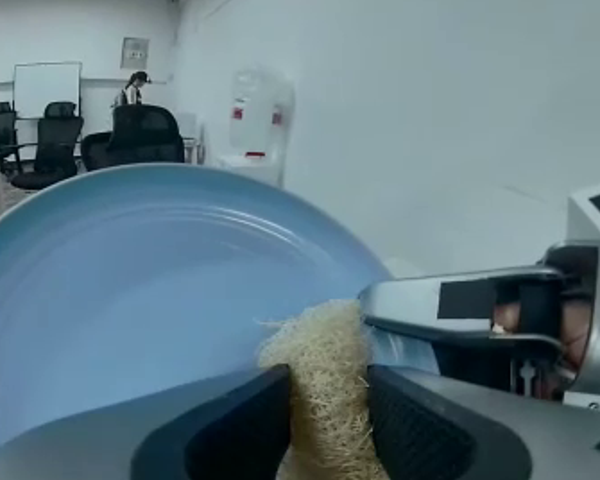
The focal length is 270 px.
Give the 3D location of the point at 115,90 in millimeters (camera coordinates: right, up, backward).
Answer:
(-2980, 2356, -3590)

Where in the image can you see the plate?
(102,305)

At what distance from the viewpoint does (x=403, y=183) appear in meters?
0.847

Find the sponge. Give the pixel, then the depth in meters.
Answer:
[319,368], 0.099 meters

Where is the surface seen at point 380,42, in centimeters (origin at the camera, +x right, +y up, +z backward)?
(28.1, 72.5, -82.7)

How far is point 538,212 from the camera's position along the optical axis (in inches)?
20.36

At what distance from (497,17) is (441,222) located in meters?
0.622

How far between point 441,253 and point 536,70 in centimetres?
57.1

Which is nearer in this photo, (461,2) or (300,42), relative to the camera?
(461,2)

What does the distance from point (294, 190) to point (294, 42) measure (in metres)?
0.799

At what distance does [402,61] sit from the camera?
0.772m

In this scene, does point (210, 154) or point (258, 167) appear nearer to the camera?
point (258, 167)

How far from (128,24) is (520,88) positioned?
17.170ft

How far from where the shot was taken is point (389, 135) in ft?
2.847

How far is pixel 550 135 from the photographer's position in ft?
1.519

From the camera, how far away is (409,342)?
14.8 centimetres

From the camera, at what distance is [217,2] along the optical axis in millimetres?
2151

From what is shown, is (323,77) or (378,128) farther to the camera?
(323,77)

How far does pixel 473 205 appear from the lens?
66.0cm
